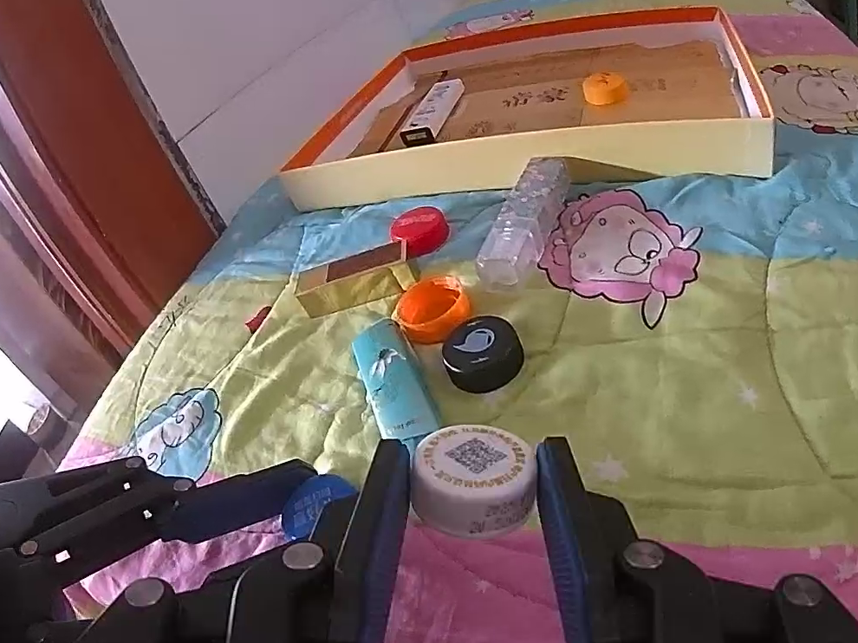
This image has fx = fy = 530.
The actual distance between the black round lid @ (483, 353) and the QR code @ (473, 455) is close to 7.6 cm.
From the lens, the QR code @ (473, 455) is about 12.0 cm away.
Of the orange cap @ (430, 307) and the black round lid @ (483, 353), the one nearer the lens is the black round lid.
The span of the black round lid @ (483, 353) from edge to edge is 2.9 cm.
